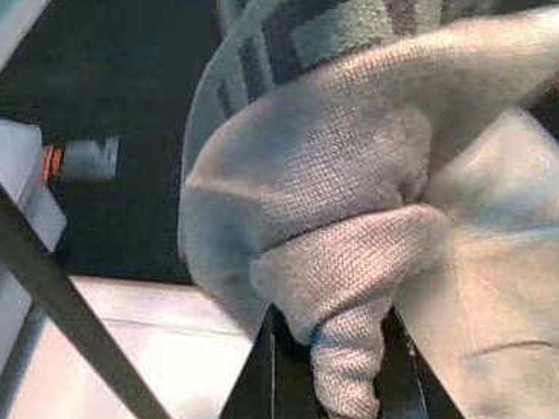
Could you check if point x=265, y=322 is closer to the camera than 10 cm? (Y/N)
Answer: Y
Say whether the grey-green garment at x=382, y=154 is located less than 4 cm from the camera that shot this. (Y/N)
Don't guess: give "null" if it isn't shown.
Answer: N
